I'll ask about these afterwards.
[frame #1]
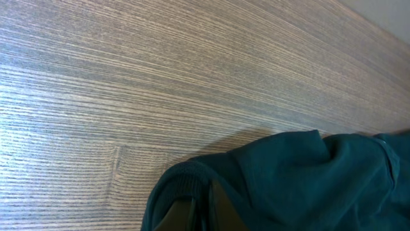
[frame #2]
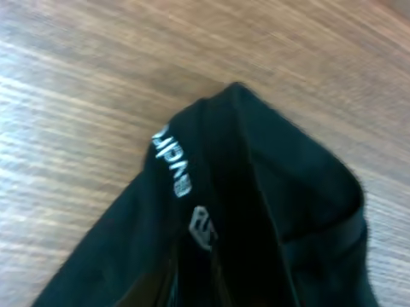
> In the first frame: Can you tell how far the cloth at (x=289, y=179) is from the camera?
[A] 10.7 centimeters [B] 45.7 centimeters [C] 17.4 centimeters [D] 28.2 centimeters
C
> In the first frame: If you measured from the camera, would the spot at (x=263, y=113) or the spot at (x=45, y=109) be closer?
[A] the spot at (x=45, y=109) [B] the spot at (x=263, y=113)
A
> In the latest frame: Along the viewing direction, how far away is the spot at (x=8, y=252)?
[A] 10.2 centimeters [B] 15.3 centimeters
A
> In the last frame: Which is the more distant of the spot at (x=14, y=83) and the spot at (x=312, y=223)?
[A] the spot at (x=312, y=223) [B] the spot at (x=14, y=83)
A
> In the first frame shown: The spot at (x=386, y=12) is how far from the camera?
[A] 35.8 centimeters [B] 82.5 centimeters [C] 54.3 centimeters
A
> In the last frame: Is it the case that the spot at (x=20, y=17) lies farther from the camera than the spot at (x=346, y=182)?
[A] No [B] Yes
A
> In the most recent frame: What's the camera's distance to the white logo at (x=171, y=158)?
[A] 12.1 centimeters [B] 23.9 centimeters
A
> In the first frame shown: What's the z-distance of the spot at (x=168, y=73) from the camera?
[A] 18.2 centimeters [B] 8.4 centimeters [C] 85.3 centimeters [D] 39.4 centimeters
A
